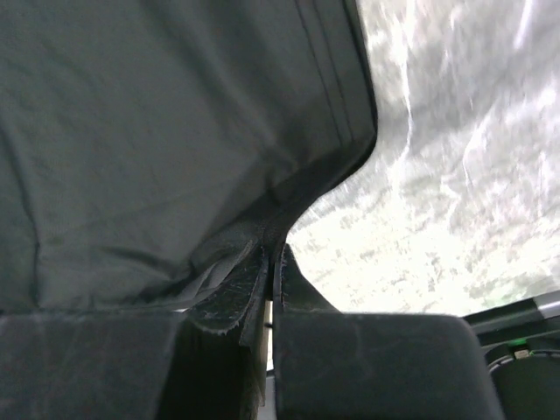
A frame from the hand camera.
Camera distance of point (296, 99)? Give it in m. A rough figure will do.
I'd estimate 0.17 m.

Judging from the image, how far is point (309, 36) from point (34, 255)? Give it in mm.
276 mm or so.

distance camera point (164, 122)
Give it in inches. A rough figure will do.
8 in or so.

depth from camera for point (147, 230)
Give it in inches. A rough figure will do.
10 in or so.

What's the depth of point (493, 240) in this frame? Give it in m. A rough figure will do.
Depth: 0.19 m.

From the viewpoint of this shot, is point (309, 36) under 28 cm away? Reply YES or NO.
YES

